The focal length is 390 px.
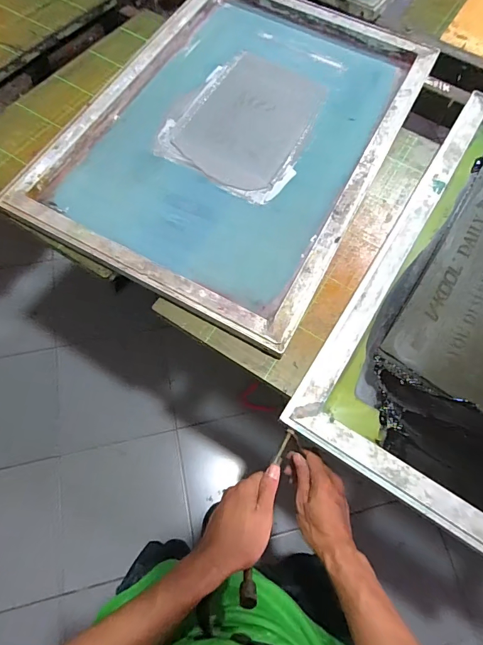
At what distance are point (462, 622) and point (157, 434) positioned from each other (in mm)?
1180

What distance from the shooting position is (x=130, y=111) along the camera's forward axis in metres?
0.747

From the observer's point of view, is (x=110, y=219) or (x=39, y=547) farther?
(x=39, y=547)

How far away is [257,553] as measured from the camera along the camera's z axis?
1.398 feet

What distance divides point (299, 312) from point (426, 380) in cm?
21.0

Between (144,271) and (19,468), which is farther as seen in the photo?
(19,468)

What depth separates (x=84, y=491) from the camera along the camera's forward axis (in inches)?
55.90

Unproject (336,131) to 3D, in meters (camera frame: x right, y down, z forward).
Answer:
(0.184, -0.366, 0.732)

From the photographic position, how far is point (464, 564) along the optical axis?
1.278 meters

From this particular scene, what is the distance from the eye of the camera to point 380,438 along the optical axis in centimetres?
53.8

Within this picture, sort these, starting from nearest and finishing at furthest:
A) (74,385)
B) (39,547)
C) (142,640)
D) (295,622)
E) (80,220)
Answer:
(142,640) → (295,622) → (80,220) → (39,547) → (74,385)

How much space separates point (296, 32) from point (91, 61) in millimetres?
467

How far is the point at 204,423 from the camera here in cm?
149.5

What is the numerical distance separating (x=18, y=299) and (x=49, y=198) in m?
1.169

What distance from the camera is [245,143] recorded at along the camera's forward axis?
726mm

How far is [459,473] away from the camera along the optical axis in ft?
1.710

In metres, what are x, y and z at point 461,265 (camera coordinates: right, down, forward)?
(0.368, -0.095, 0.640)

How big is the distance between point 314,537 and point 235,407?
3.275 feet

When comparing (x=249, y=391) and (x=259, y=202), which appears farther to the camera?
(x=249, y=391)

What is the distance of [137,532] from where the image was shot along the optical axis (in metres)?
1.352

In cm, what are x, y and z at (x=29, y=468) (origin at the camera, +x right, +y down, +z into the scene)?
(-77.7, 53.3, 146.0)

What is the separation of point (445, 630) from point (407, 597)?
0.455 ft

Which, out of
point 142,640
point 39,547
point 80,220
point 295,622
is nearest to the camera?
point 142,640
